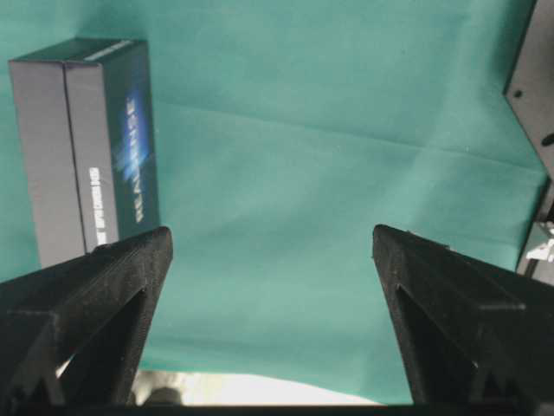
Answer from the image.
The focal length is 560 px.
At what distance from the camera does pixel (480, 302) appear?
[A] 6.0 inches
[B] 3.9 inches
[B]
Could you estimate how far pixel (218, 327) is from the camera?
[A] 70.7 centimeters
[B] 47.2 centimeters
[B]
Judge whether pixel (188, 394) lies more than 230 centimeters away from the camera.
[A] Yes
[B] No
[B]
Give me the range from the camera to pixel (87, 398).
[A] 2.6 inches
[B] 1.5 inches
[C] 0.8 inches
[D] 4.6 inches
[D]
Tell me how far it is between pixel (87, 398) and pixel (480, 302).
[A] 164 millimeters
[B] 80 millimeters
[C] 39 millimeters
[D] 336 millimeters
[B]
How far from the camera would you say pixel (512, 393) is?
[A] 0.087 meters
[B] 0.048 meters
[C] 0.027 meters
[A]
